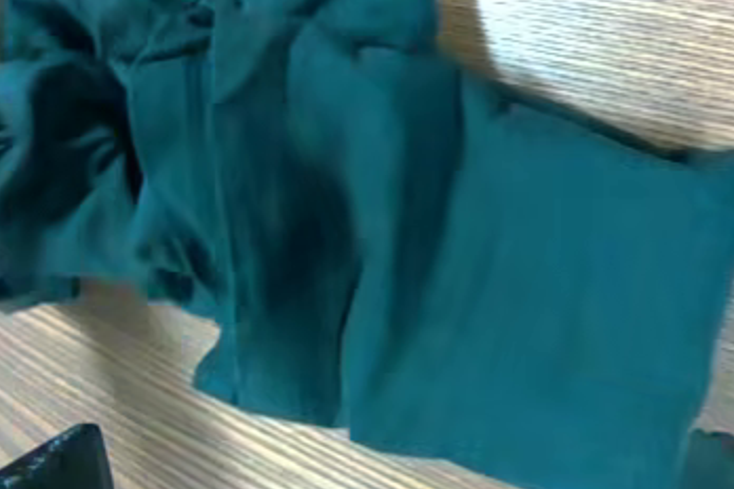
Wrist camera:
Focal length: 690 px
How far do the arm's fingertips sit from the garment at x=456, y=264? No need to be exact. -> roughly 16 cm
